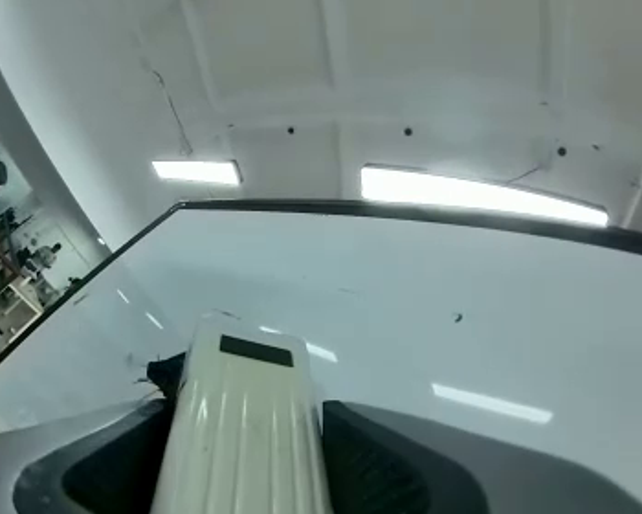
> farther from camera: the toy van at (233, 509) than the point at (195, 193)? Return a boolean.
false
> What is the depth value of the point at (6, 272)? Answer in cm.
239.3 cm
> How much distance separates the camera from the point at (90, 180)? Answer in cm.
309.8 cm
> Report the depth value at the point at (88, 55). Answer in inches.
87.7 in
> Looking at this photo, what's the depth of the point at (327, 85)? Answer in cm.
219.4 cm
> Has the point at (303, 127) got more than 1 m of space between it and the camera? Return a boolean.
true
